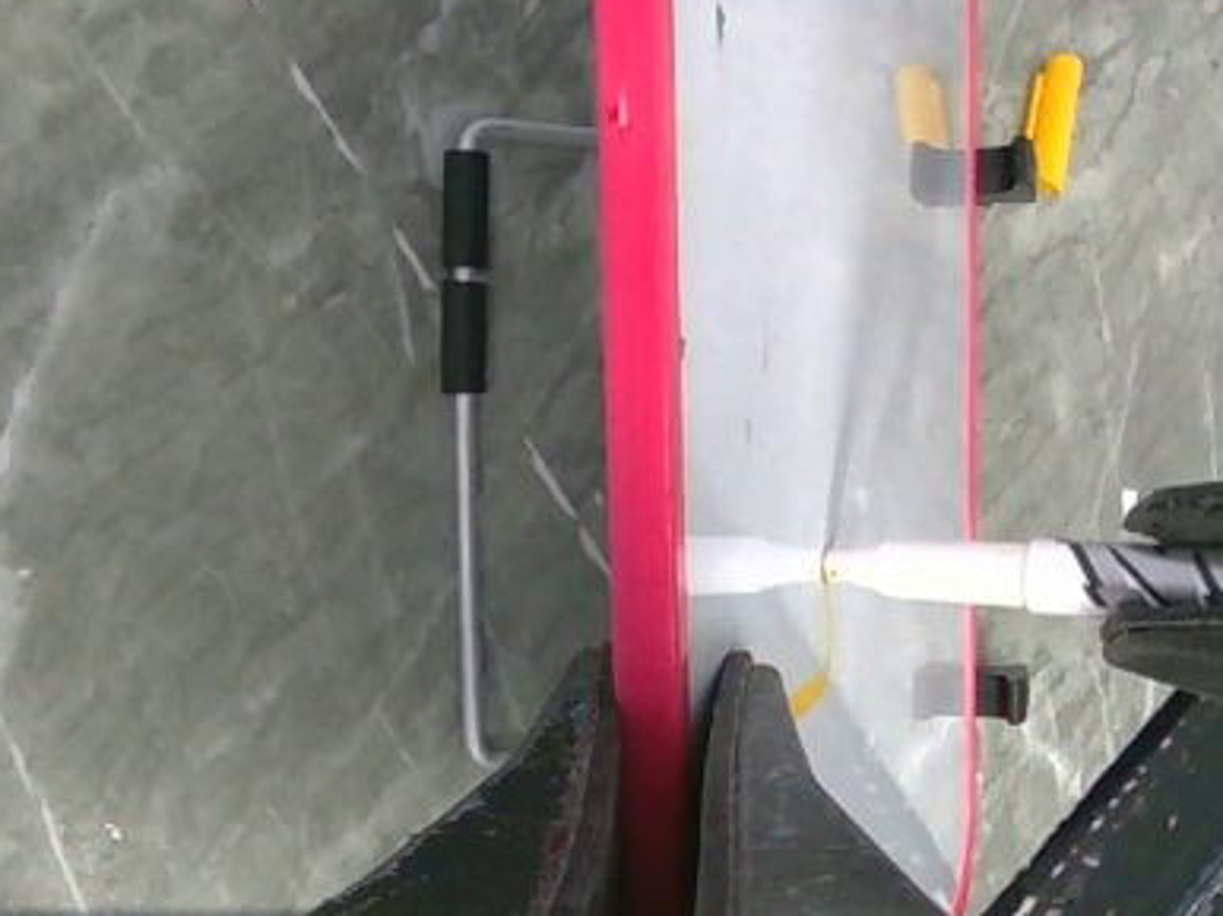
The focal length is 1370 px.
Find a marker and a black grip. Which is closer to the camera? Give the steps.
Marker: at (1012, 575), depth ≈ 17.6 cm
Black grip: at (464, 169), depth ≈ 31.4 cm
Compare the depths: 17.6 < 31.4
Answer: marker
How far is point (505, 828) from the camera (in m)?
0.095
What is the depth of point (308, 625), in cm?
30.5
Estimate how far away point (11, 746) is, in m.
0.272
